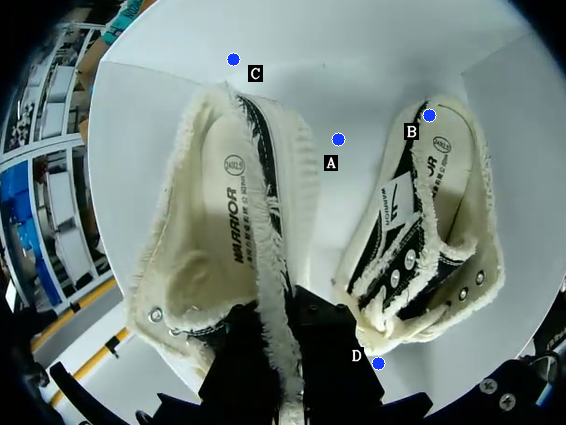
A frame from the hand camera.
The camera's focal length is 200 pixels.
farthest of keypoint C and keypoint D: Keypoint D.
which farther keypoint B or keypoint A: Keypoint A.
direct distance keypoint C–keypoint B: 176 millimeters.
